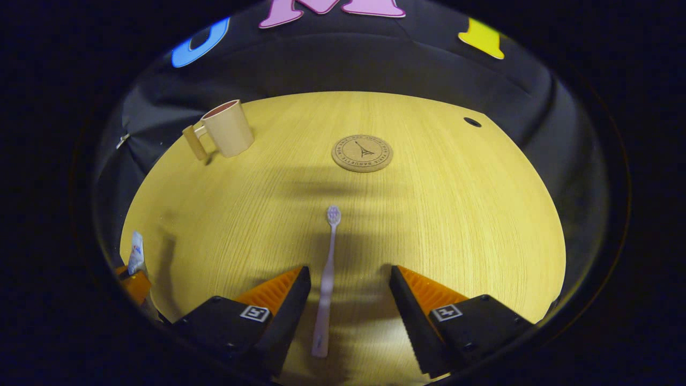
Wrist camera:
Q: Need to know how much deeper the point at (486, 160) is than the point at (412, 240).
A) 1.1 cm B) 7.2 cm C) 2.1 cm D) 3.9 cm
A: B
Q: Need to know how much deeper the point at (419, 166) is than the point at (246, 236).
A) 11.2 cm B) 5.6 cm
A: B
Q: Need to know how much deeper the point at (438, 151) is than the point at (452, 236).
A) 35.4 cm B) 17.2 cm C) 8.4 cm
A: C
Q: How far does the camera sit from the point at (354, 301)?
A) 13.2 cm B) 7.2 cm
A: A
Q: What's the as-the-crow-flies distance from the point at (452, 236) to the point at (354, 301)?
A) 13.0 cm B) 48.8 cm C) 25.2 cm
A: A
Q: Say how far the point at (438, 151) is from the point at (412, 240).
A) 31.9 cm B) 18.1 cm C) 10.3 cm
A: B
